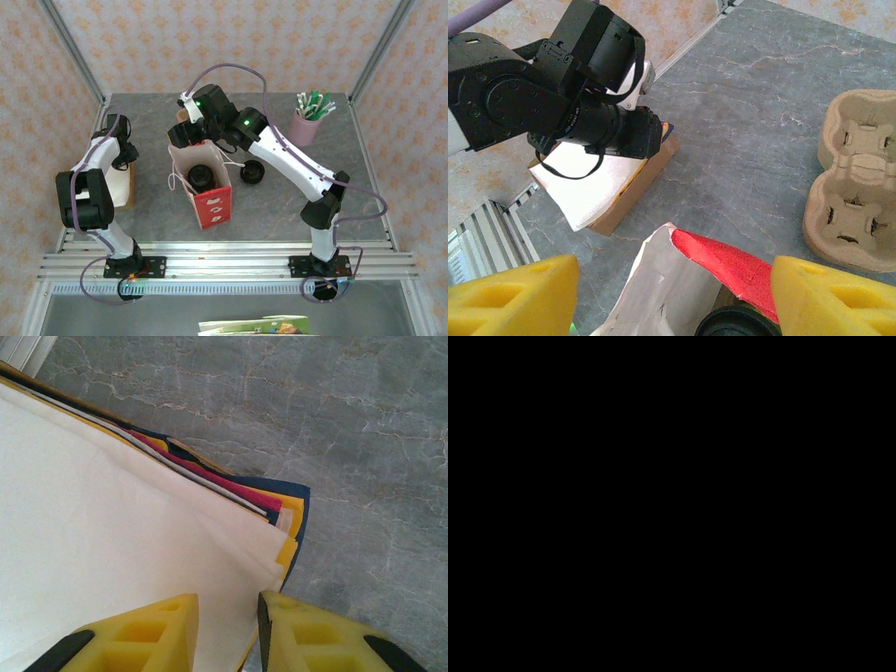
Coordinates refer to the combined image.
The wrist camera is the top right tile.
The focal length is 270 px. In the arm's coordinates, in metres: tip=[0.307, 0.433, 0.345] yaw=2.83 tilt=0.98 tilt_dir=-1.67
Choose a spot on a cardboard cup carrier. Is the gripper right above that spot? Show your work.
Cardboard cup carrier: pixel (854, 203)
Spot straight below the gripper: (716, 287)
Gap right in the image: about 0.146 m
Gap up in the image: about 0.106 m
Image right, in the arm's axes = (cos(yaw), sin(yaw)) = (cos(2.83), sin(2.83)) = (-0.952, 0.307)
Image up, in the arm's axes = (-sin(yaw), cos(yaw)) = (-0.307, -0.952)
Move = gap right * image right + gap up * image up = 0.146 * (-0.952, 0.307) + 0.106 * (-0.307, -0.952) = (-0.172, -0.056) m
Target = tip + move = (0.307, 0.433) + (-0.172, -0.056) = (0.135, 0.377) m
Distance to move = sqrt((-0.172)^2 + (-0.056)^2) = 0.181 m
Lined up (within 0.02 m)? 0.181 >= 0.02, so no
